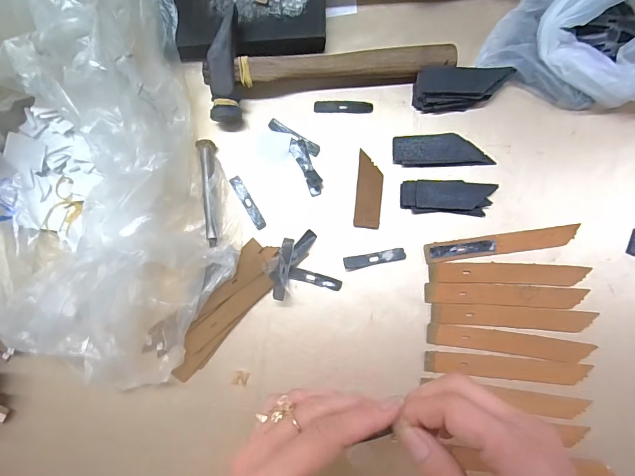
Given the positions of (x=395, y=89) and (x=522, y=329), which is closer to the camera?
(x=522, y=329)

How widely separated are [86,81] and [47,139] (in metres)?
0.097

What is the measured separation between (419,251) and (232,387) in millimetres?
194

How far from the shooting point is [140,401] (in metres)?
0.326

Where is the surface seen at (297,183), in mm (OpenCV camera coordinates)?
(-18, -49, 344)

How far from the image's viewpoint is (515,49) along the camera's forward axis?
1.058 ft

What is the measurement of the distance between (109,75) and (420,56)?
0.807 feet

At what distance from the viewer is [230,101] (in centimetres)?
33.6

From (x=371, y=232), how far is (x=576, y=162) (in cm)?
18.3

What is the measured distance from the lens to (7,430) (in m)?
0.334

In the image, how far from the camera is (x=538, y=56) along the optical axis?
0.323m

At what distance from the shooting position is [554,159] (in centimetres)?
32.9

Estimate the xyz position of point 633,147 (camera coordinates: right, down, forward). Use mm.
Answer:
(267, -77, 326)

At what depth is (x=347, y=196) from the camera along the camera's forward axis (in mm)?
339

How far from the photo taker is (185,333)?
12.54 inches

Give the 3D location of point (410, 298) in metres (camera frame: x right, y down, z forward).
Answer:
(0.077, 0.050, 0.322)

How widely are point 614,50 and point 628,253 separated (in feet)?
0.562

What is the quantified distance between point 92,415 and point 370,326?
0.244 meters

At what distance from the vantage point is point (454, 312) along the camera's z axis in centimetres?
31.7

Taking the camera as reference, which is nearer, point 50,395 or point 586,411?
point 586,411
